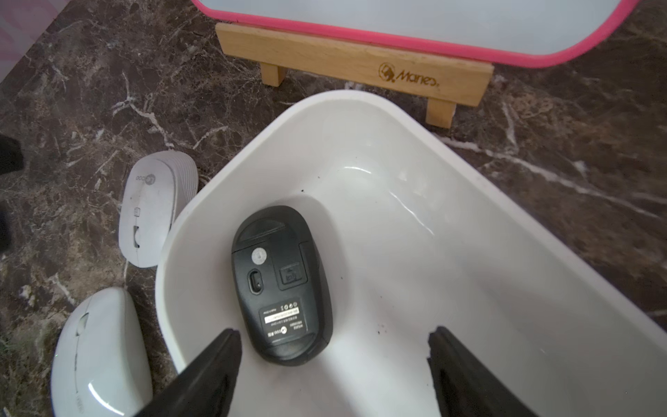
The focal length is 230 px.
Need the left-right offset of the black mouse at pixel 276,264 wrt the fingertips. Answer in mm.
left: 36 millimetres
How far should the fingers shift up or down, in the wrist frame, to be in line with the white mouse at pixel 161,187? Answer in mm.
up: 16 millimetres
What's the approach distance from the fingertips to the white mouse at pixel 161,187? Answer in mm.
approximately 118 millimetres
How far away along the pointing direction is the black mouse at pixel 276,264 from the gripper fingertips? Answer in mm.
approximately 59 millimetres
